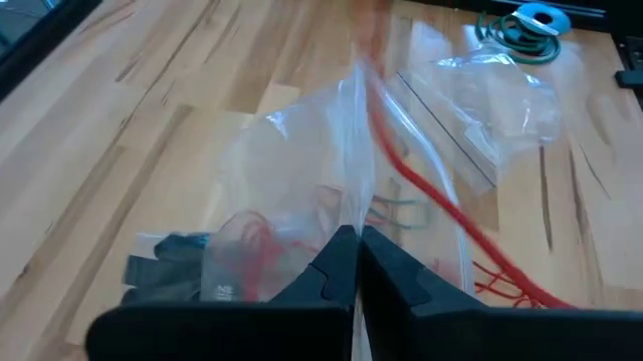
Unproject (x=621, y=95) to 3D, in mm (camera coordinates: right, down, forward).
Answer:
(372, -109, 404)

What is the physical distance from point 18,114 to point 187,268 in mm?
286

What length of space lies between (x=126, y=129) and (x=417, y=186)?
308mm

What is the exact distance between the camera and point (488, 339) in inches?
1.38

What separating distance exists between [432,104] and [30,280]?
1.372ft

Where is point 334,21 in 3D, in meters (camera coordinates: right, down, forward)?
(0.014, -0.228, 0.456)

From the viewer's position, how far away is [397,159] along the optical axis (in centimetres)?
33.9

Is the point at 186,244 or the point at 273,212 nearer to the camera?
the point at 186,244

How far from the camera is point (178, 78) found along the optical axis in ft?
1.256

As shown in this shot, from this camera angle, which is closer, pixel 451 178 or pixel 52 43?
pixel 451 178

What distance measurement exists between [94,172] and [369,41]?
0.358 meters

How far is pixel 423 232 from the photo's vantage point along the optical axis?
0.976 feet

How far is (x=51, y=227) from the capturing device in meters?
0.283

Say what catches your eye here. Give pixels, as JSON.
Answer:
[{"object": "clear plastic bag", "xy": [301, 169]}]

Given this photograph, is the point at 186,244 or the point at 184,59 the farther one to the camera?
the point at 184,59

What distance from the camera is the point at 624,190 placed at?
331mm

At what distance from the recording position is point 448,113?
1.219ft

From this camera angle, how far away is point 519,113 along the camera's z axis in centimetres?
37.7
